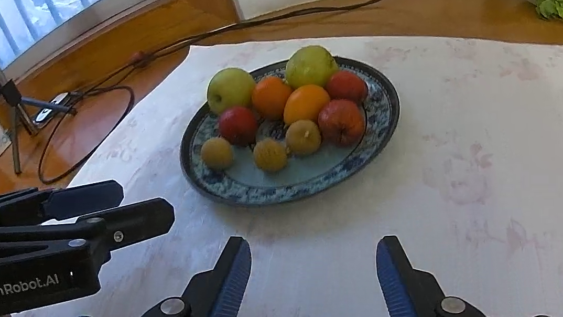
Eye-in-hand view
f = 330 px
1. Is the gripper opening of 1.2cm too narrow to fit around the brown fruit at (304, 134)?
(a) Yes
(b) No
a
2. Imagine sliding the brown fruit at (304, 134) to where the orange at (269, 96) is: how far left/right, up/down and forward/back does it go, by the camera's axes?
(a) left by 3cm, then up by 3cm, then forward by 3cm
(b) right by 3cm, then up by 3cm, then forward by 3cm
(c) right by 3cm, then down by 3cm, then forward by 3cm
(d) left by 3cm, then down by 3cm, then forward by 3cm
a
